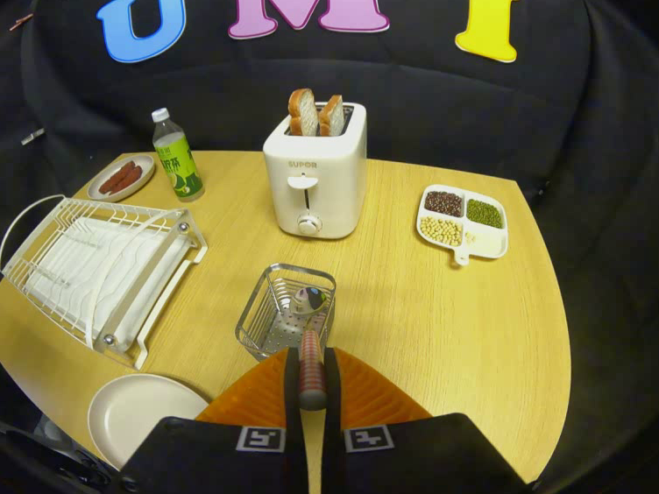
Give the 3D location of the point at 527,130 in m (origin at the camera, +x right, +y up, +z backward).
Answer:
(0.517, 0.336, -0.548)

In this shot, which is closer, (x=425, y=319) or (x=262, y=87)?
(x=425, y=319)

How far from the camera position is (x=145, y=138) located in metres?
0.70

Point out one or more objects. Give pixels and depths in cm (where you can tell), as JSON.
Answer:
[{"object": "bottle", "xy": [177, 155], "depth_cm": 42.8}, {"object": "spoon", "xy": [310, 340], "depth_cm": 15.5}, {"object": "toaster", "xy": [315, 173], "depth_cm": 32.7}, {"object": "divided bean tray", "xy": [463, 224], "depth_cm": 39.5}, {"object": "dish rack", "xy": [102, 274]}, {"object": "sausage dish", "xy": [121, 177], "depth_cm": 56.1}]

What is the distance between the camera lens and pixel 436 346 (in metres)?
0.29

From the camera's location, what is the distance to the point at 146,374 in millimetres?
251

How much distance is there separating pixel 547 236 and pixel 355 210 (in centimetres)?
71.6

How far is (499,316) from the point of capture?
31.1cm

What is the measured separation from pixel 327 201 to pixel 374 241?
102mm

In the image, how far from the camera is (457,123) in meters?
0.57

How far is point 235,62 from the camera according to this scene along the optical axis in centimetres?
49.2

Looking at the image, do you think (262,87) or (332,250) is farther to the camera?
(262,87)

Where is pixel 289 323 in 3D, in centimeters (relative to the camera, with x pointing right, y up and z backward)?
(-4.4, -10.0, -31.2)

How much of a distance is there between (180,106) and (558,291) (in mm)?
930

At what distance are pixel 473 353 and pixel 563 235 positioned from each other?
642 mm

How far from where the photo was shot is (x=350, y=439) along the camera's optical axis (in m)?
0.06

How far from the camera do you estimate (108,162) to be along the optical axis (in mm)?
789
